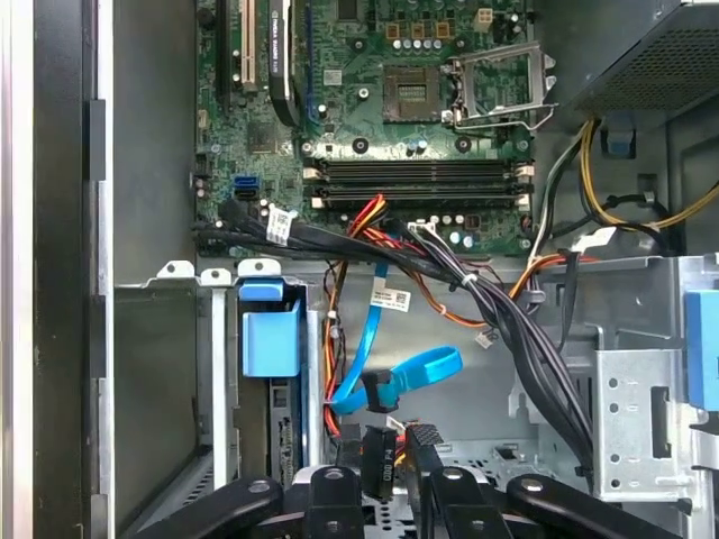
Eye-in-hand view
What is the depth value of the surface at 135,350 (meters)? Roughly is fine.
=> 0.24
Need the closer of the surface at 563,450 and the surface at 290,347 to the camera.
=> surface at 290,347
Which lies at the greater depth: the surface at 519,445 or the surface at 276,233?
=> surface at 519,445
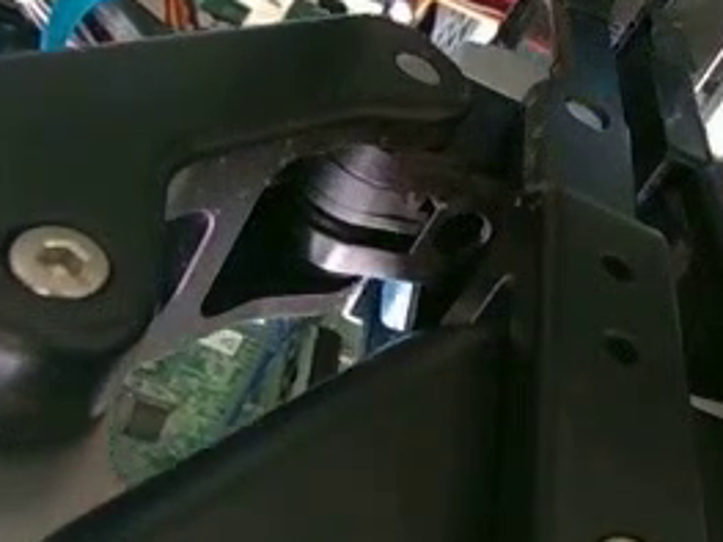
What is the depth value of the surface at 666,83 (meters)? Roughly is fine.
=> 0.14
Need the closer of the surface at 45,411 and the surface at 399,105 to the camera.
=> surface at 45,411
Which lies at the greater depth: the surface at 39,226 or the surface at 548,4?
=> surface at 548,4
